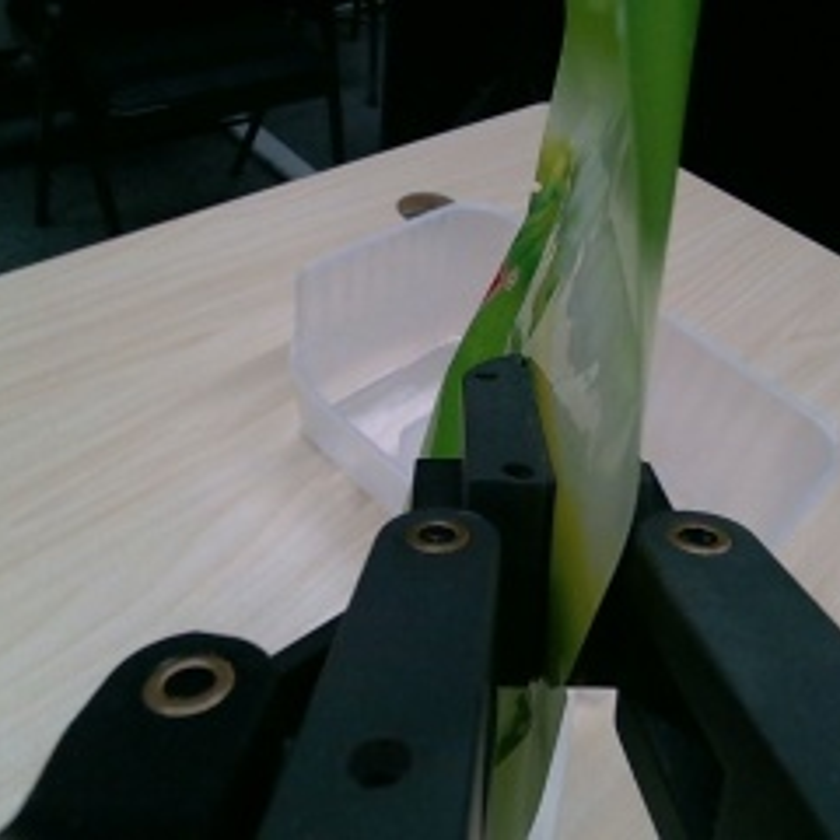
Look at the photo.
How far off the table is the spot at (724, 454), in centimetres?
4.6 centimetres
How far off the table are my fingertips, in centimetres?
23.0 centimetres
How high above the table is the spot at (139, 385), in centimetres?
0.0 centimetres
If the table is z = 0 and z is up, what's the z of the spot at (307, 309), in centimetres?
7.0 centimetres
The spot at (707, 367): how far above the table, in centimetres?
8.3 centimetres
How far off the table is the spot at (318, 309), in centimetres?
6.6 centimetres
